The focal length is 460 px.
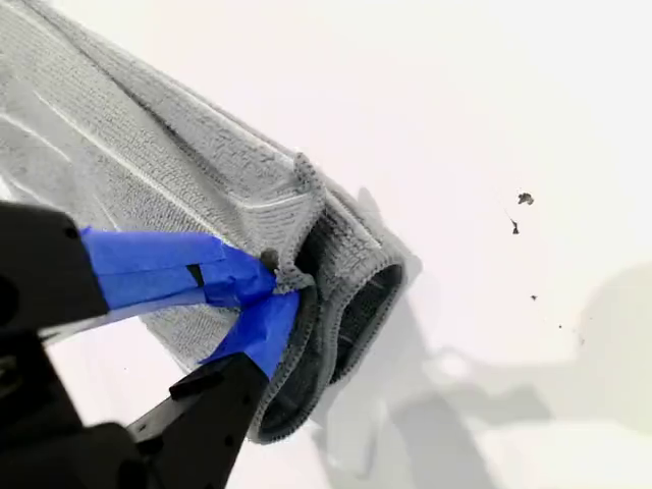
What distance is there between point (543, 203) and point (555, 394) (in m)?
0.06

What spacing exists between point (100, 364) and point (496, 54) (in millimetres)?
279

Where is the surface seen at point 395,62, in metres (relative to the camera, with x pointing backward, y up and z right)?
(-0.146, 0.057, 0.021)

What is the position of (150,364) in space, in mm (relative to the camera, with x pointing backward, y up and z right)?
(-250, -65, -97)

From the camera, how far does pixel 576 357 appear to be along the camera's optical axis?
0.13 m

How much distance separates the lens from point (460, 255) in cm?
14.6

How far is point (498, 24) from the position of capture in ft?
0.42

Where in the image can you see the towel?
(154, 153)

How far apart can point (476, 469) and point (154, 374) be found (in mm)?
173

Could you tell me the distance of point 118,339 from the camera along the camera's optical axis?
0.886ft

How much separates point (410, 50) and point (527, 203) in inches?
2.31

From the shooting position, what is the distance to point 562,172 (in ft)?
0.41

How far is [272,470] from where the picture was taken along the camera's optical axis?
0.21m

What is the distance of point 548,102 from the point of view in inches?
4.88

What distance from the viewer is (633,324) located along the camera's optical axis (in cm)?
11.6
